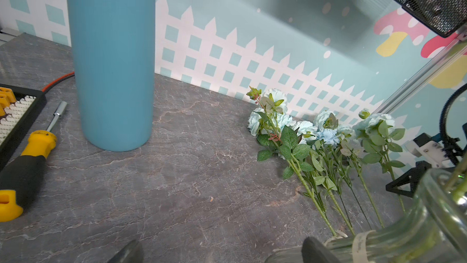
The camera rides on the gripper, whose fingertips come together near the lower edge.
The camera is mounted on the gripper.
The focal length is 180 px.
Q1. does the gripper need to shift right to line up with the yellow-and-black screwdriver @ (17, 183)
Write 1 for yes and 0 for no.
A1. 0

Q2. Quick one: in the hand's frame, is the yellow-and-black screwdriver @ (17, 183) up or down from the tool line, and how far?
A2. down 2 cm

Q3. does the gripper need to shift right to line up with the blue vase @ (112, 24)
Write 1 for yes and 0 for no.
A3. 0

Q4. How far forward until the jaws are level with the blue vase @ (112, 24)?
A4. ~13 cm

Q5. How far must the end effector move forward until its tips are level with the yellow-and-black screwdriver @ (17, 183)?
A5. ~8 cm

